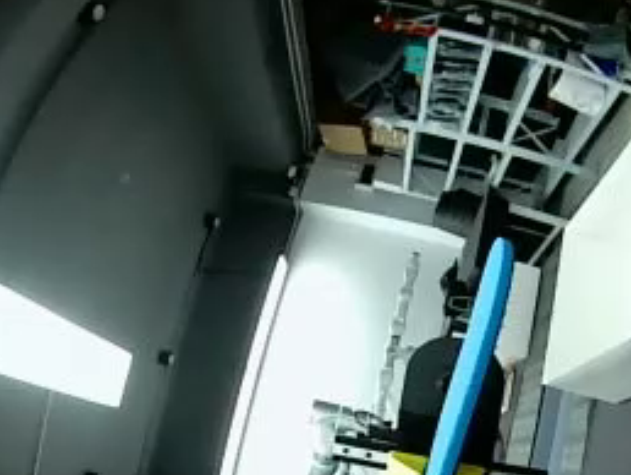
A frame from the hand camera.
Depth estimate for the point at <179, 143>, please. Give it in meters. Round it. Leave out the unit.
Answer:
4.4
From where this photo was taken, how far away is the point at <77, 28> in meters? Round it. Leave out the unit.
Answer:
2.7
From where this photo was taken, how far away is the point at <108, 121> in meters? Round it. Leave out the unit.
Answer:
3.3
camera to the point at <223, 79> distance pls
Give it in meters. Round it. Leave out the unit.
Answer:
4.3
What's the depth to the point at <165, 368> in meters? Round it. Leave out the unit.
Answer:
4.9
